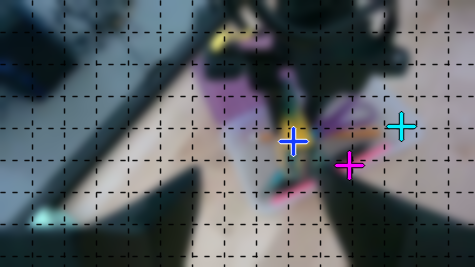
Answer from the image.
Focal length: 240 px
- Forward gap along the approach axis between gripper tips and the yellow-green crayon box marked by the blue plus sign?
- approximately 12.6 cm
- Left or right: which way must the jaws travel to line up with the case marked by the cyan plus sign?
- right
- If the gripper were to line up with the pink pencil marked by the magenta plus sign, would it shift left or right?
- right
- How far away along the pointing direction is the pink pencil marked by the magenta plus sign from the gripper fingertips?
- approximately 16.8 cm
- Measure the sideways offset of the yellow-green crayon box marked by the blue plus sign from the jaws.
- right: 4.3 cm
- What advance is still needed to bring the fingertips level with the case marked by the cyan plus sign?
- approximately 19.9 cm
